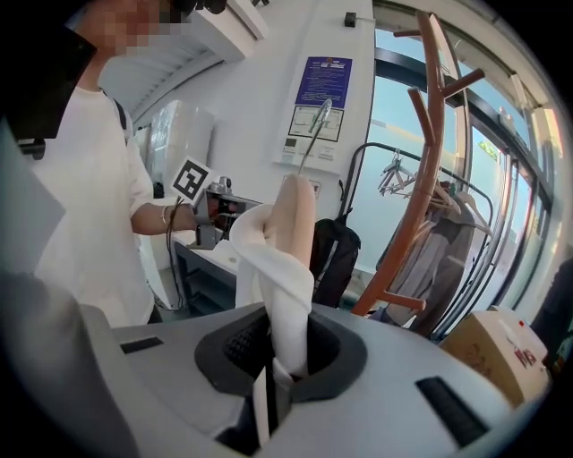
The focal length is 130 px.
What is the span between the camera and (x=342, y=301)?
135.6 cm

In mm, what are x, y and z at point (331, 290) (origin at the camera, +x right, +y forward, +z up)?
(225, 628, -296)

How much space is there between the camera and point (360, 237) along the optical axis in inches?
39.32

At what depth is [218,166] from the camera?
965 mm

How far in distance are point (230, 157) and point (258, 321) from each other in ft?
3.687

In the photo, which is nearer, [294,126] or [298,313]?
[298,313]

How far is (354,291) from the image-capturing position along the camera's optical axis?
4.558ft

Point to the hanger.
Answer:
(296, 211)

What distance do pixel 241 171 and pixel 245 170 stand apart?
0.131 ft

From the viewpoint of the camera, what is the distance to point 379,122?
0.792 m

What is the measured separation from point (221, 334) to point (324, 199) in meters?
0.800

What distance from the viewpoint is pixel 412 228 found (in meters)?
0.175

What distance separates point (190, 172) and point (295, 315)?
241mm

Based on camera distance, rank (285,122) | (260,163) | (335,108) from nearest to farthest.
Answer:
(335,108)
(285,122)
(260,163)

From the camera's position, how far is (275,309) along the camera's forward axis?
8.2 cm

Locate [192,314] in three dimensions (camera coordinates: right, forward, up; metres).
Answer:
(-0.852, 0.969, -0.758)

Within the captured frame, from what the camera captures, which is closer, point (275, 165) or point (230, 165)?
point (275, 165)

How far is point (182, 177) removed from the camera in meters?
0.180
